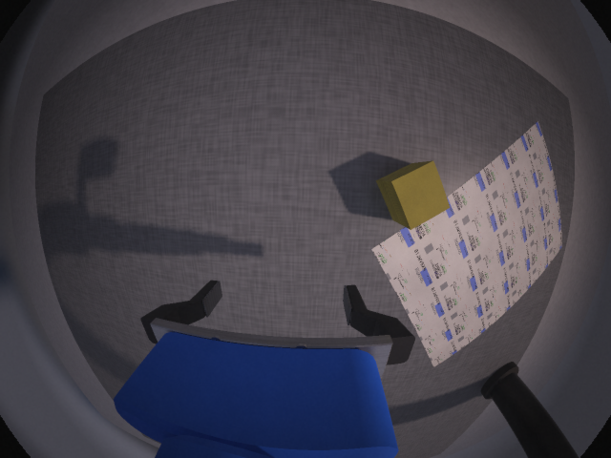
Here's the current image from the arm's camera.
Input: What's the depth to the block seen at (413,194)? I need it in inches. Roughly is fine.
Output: 6 in from the camera.
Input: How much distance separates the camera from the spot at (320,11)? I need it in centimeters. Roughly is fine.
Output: The spot at (320,11) sits about 14 cm away.
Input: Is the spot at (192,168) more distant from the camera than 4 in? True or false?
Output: true
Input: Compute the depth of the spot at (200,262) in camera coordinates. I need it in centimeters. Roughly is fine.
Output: 20 cm, roughly.
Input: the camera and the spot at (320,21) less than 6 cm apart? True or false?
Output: false
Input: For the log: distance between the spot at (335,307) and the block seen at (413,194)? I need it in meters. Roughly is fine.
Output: roughly 0.13 m
